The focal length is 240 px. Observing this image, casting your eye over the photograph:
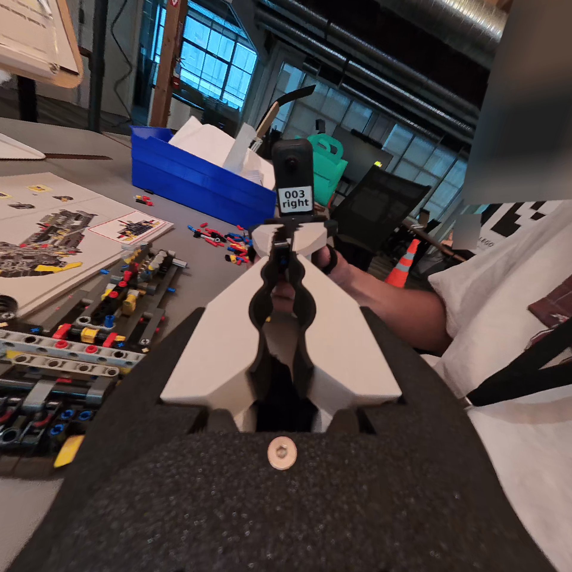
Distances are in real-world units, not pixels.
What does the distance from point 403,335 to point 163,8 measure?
708.8 centimetres

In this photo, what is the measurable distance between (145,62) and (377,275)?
230.38 inches

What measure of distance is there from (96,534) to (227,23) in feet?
24.481

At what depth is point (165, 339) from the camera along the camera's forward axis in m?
0.082

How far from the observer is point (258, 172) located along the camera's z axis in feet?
1.687

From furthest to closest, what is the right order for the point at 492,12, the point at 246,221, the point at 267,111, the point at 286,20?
the point at 286,20
the point at 492,12
the point at 267,111
the point at 246,221

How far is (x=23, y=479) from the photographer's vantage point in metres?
0.119

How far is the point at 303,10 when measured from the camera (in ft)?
13.577

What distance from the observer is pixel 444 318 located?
1.190 ft

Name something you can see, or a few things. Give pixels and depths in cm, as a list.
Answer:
- open instruction book [62, 222]: 28.6 cm
- partly built chassis [93, 334]: 16.8 cm
- blue bin [191, 183]: 47.4 cm

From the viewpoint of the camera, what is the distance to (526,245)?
0.976ft

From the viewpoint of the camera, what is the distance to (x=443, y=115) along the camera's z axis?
15.931 ft

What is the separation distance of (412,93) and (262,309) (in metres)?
6.568

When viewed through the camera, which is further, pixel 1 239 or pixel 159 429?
pixel 1 239

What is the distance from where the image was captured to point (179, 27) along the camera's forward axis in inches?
128.55

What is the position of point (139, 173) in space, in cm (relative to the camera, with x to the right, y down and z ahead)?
(-28.1, -21.5, 46.1)

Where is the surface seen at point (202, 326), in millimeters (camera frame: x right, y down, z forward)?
(-30, 15, 87)

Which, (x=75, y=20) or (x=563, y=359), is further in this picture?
(x=75, y=20)
